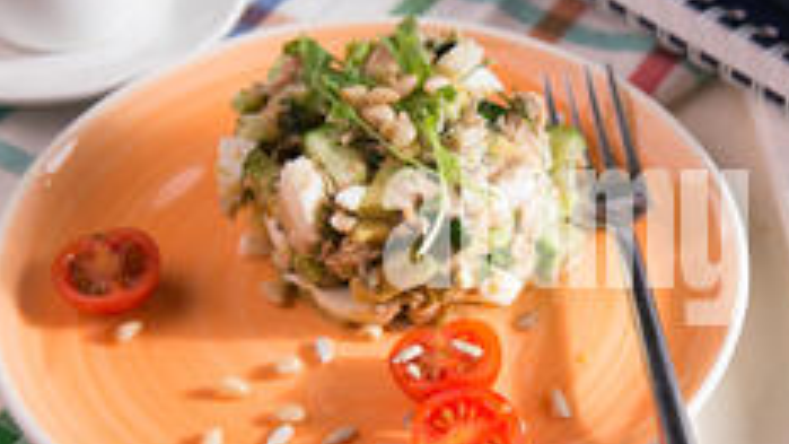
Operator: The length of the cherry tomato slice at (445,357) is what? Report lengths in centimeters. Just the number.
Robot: 3.0
